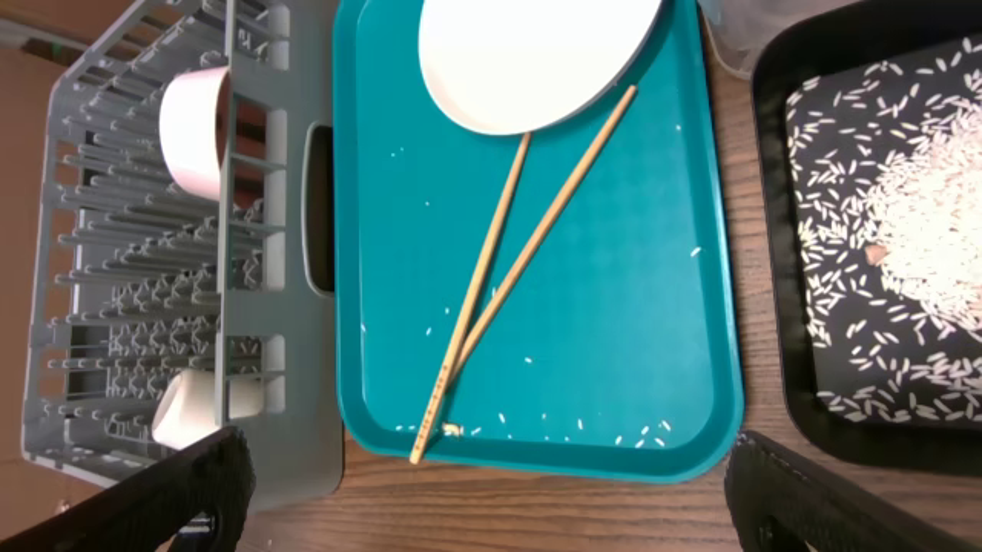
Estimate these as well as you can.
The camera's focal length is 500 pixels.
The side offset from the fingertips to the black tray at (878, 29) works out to 16.6 centimeters right.
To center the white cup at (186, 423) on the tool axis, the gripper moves 22.1 centimeters left and 17.8 centimeters down.
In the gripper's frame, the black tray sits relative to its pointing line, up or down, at 7.8 centimeters up.
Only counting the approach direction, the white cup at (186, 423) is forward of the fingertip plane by 21.0 centimeters.
